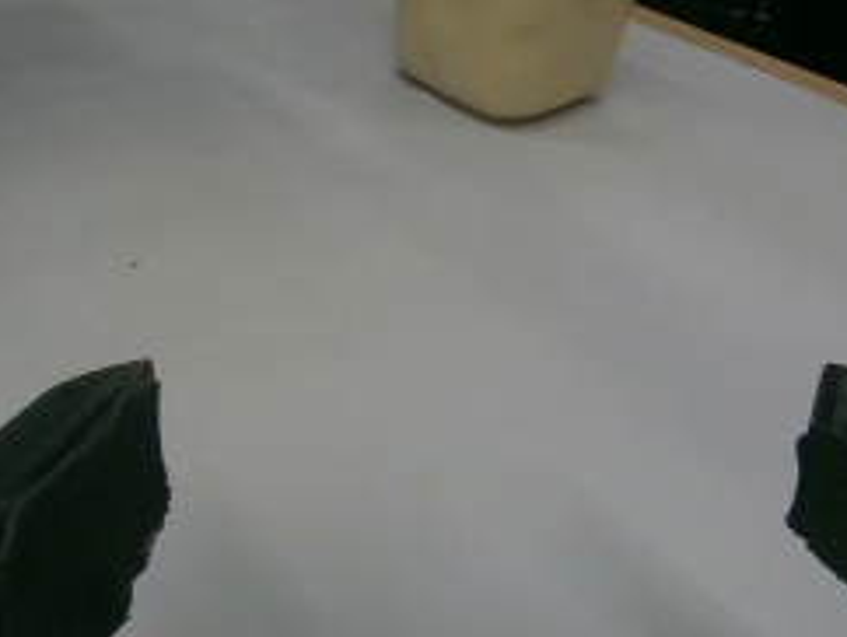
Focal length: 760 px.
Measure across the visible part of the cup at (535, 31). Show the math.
Physical size ≈ 9.7 cm
Edges: (397, 31), (621, 31)
Size in pixels = 621 - 397 = 224 px
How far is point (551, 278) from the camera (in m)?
0.248
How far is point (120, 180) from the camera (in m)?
0.268
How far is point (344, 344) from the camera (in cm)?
21.4
